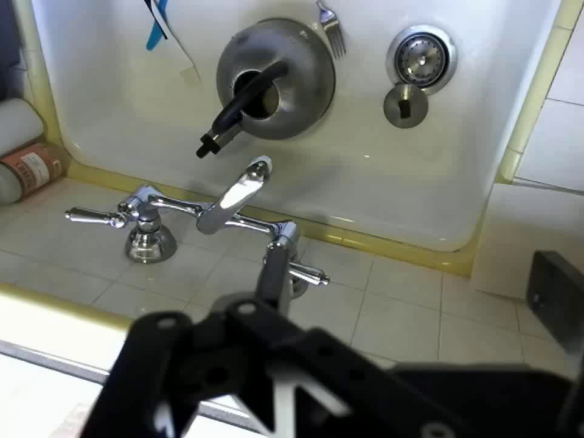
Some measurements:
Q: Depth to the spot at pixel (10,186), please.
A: Roughly 28.3in
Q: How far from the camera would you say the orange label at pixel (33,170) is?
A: Roughly 29.5in
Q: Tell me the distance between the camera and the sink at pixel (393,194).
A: Roughly 30.3in
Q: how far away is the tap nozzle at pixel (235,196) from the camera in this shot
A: Roughly 19.7in
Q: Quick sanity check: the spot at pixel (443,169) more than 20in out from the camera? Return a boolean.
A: True
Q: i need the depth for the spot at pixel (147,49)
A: Roughly 33.2in
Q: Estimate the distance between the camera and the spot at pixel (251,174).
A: Roughly 19.5in
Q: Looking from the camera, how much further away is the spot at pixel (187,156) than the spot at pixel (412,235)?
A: Roughly 5.1in
